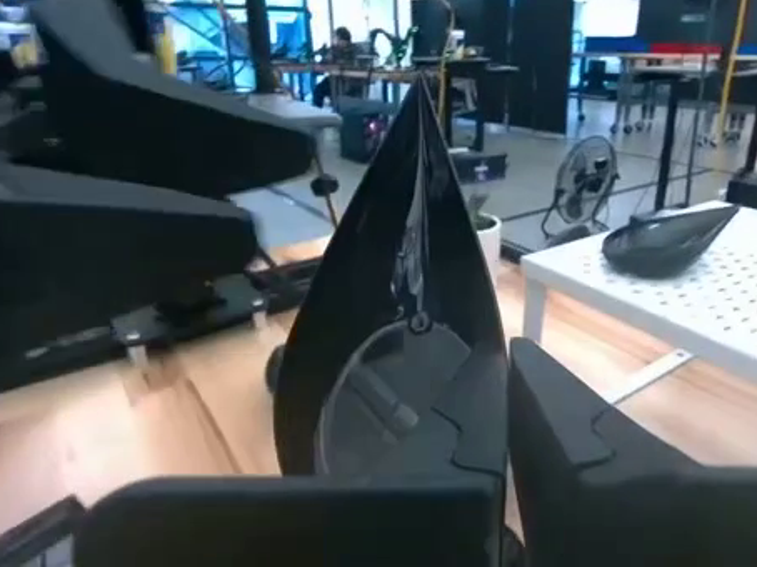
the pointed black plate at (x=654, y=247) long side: 0.066 m
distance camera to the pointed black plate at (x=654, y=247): 0.297 m
